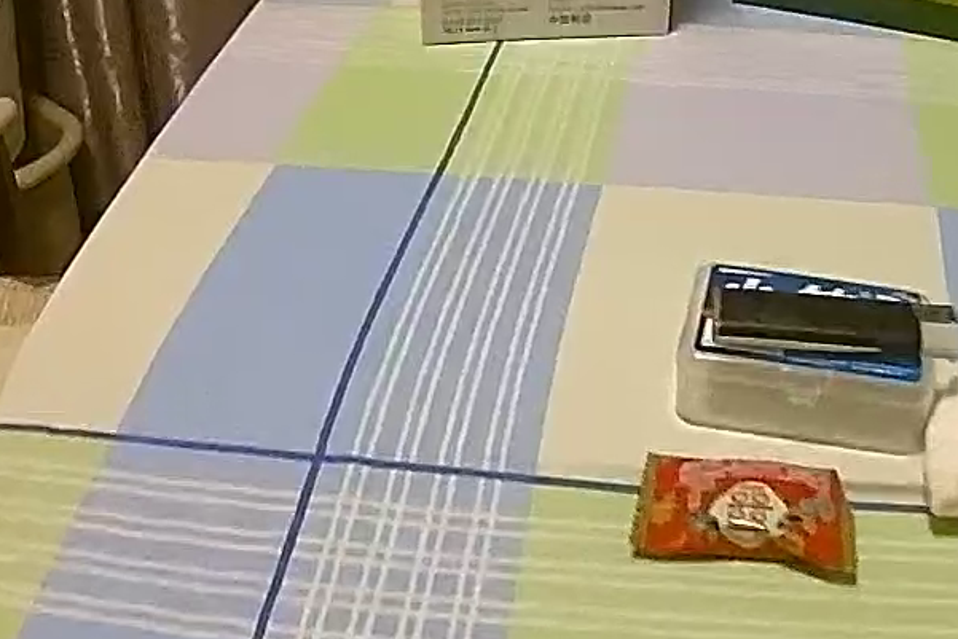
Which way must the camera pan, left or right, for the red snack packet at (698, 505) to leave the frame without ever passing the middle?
Left
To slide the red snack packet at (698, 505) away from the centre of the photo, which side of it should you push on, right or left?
Left
